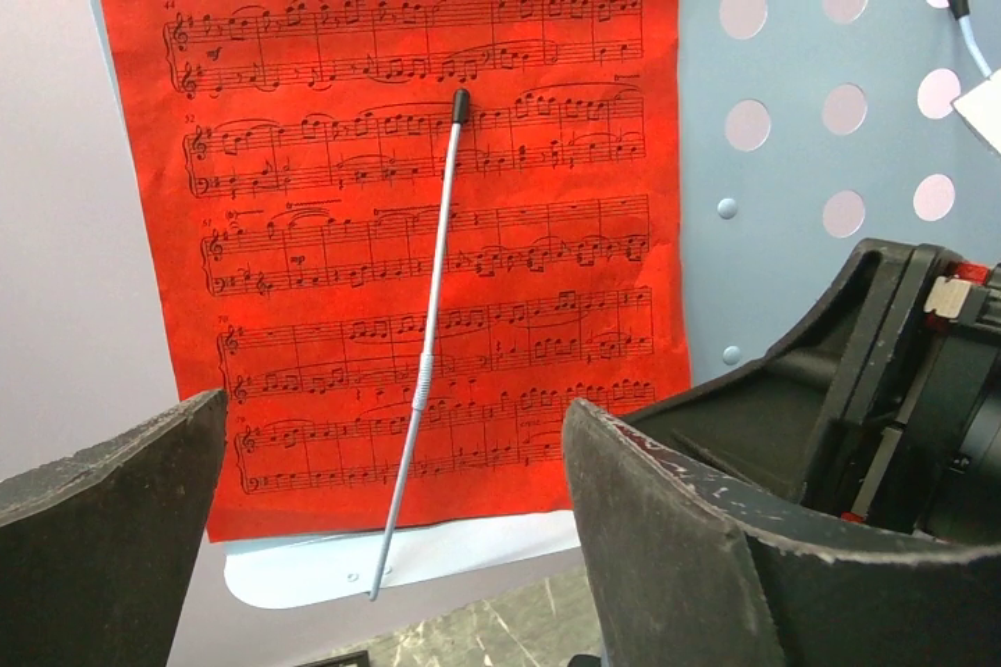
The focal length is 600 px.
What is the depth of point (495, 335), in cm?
24.5
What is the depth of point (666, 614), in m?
0.087
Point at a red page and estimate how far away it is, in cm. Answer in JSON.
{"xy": [285, 96], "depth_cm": 22.5}
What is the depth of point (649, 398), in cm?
25.3
